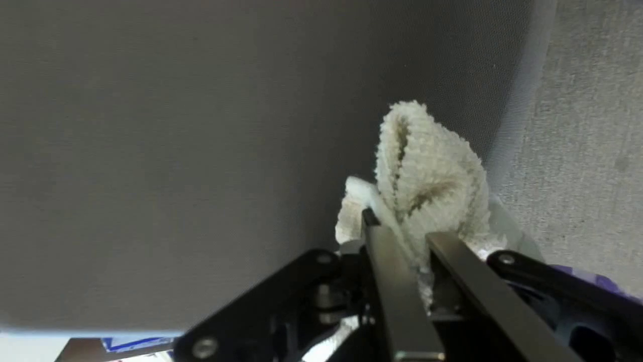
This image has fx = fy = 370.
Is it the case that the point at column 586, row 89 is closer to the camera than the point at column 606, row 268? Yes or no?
Yes.
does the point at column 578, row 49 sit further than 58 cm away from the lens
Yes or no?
Yes.
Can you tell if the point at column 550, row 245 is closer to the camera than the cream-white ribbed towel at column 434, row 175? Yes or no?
No.
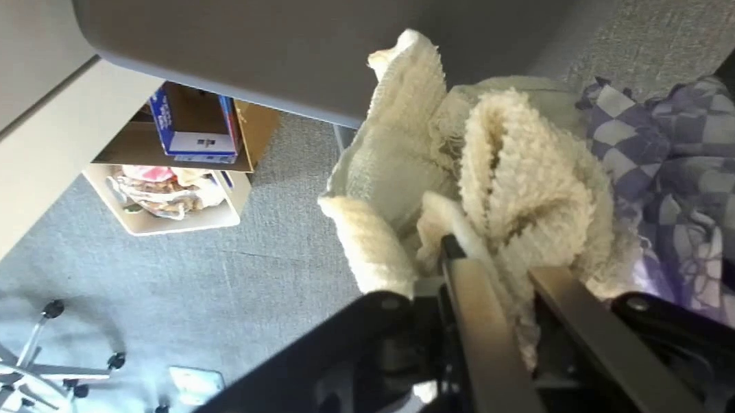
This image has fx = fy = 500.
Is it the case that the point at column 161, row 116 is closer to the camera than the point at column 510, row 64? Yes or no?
No.
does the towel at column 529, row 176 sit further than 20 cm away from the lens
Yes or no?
No.
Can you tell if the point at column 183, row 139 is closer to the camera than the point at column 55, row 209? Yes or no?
Yes.
